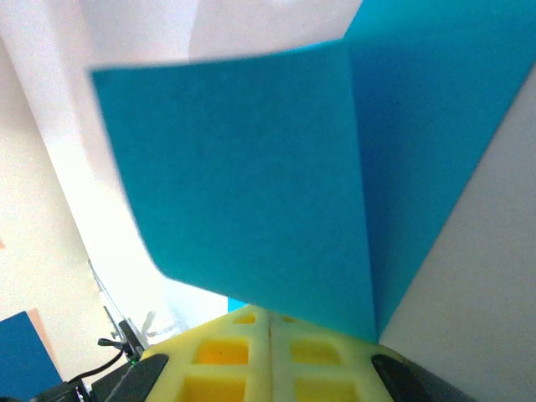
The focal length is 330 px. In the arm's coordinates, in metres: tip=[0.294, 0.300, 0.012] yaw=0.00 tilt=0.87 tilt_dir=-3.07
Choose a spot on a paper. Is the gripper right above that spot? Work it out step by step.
Paper: at (251, 177)
Going straight down, the gripper lands at: (281, 311)
Gap right in the image: about 0.005 m, after correcting for the viewing angle (in raw pixels, the point is left of the landing spot)
Gap up in the image: about 0.050 m
Image right, in the arm's axes = (cos(yaw), sin(yaw)) = (cos(0.00), sin(0.00)) = (1.000, 0.000)
Image up, in the arm's axes = (-sin(yaw), cos(yaw)) = (0.000, 1.000)
Move = gap right * image right + gap up * image up = 0.005 * (1.000, 0.000) + 0.050 * (0.000, 1.000) = (0.005, 0.050) m
Goal = tip + move = (0.294, 0.300) + (0.005, 0.050) = (0.299, 0.350) m
Length of the move = sqrt(0.005^2 + 0.050^2) = 0.050 m
Lined up (within 0.02 m)? 0.050 >= 0.02, so no
